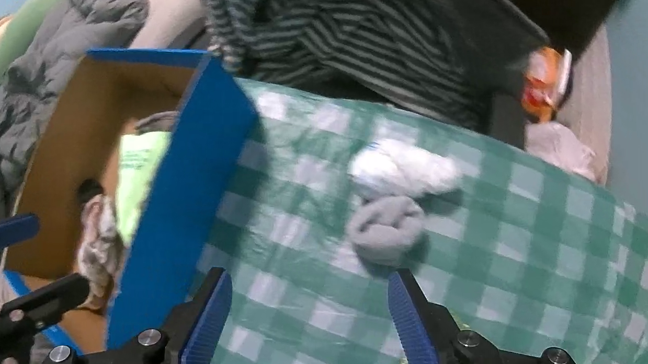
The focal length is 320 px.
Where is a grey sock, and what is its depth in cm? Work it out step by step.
Location: (383, 230)
Endpoints: (359, 256), (411, 199)
Size in the image = √((411 - 359)² + (256 - 199)²) = 77 px
Real size ≈ 6.3 cm
Depth = focal length · real size / size in the image = 320 · 6.3 / 77 = 26.2 cm
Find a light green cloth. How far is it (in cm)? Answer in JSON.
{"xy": [142, 152], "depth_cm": 29.2}
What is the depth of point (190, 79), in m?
0.295
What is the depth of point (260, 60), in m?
0.546
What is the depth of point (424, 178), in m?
0.251
